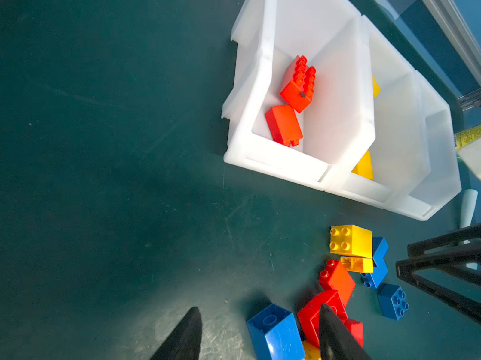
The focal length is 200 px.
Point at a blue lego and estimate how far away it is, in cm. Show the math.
Position in the image: (273, 331)
Endpoints: (251, 342), (297, 328)
Size in pixels = sqrt((297 - 251)^2 + (342 - 328)^2) = 48 px
Physical size ≈ 4.1 cm
Distance from the camera = focal length * physical size / size in pixels = 200 * 4.1 / 48 = 17.1 cm
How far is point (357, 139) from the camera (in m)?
0.191
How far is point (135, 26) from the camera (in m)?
0.171
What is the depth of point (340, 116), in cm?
21.0
